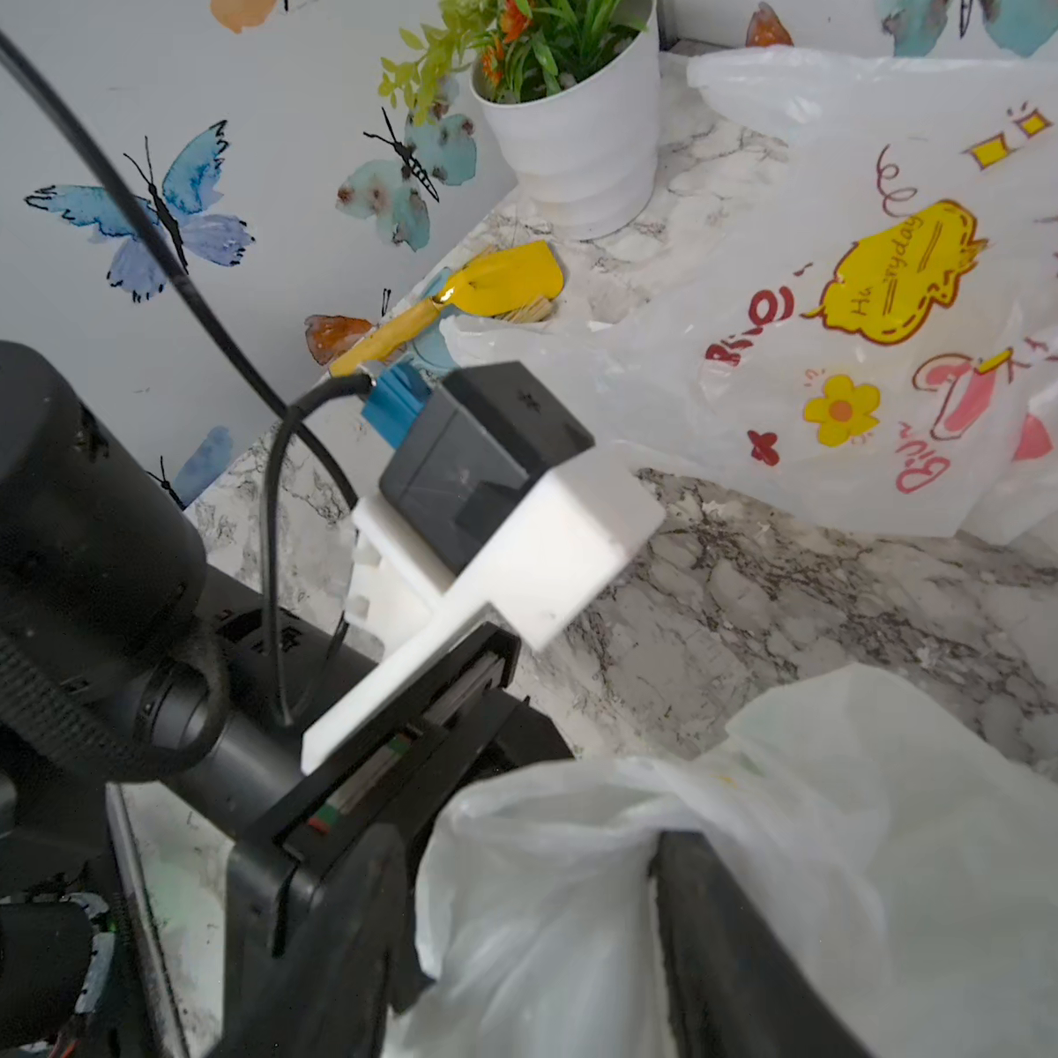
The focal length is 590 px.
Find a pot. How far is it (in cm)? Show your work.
Pixel: (578, 141)
Endpoints: (508, 163), (658, 99)
Size in pixels = sqrt((658 - 508)^2 + (163 - 99)^2) = 163 px
Actual size ≈ 10.7 cm
Distance = focal length * actual size / size in pixels = 590 * 10.7 / 163 = 38.7 cm
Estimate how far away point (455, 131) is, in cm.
53.8
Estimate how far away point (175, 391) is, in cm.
51.6
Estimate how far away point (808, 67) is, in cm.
37.5
